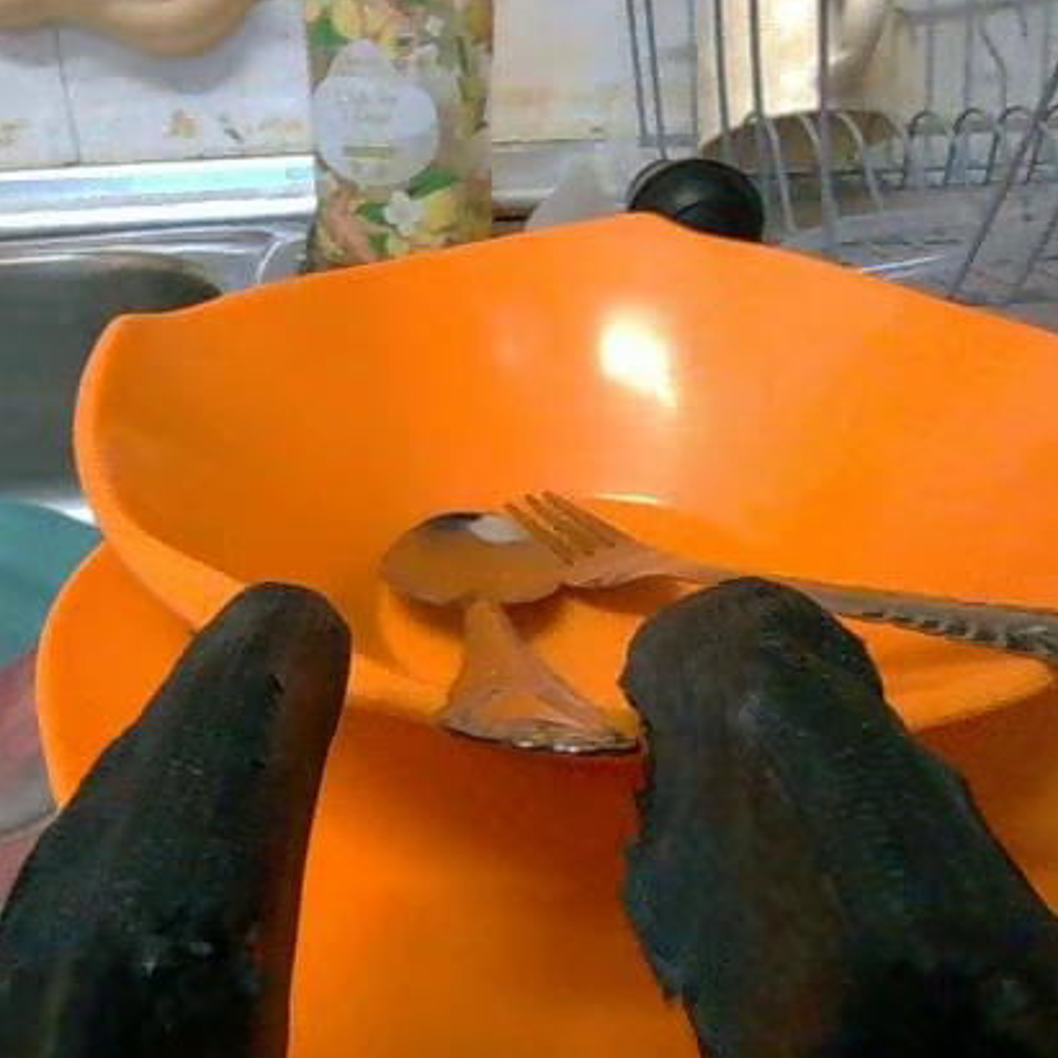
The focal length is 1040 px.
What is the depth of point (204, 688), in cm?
8.1
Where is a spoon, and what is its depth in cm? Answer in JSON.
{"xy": [474, 562], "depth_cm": 23.2}
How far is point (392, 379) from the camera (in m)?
0.260
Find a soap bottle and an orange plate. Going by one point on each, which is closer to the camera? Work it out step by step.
Soap bottle: pixel (400, 27), depth ~ 42.2 cm
Orange plate: pixel (840, 426), depth ~ 23.5 cm
Comparison: 23.5 < 42.2
Closer: orange plate
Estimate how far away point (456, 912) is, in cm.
16.2
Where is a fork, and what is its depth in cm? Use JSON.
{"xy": [567, 523], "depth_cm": 24.6}
